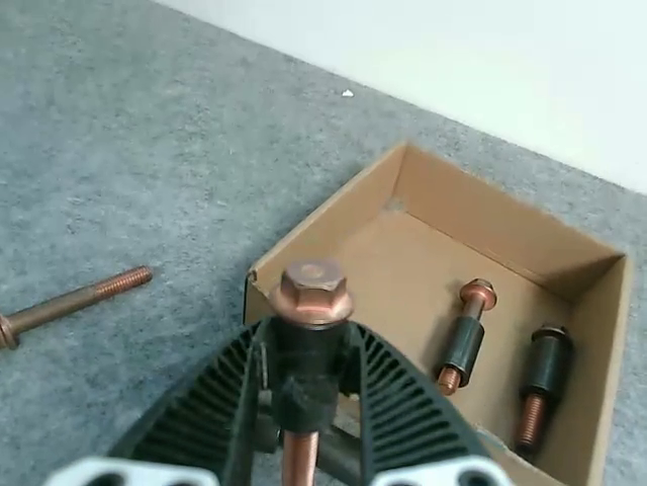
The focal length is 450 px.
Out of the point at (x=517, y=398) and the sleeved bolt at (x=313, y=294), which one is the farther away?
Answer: the point at (x=517, y=398)
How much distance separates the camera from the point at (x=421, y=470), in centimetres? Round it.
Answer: 8 cm
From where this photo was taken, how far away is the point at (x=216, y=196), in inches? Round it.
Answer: 12 in
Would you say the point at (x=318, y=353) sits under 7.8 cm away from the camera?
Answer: no
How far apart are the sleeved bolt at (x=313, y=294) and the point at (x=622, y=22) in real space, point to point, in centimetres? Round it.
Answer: 40 cm
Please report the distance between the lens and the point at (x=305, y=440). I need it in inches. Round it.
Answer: 5 in
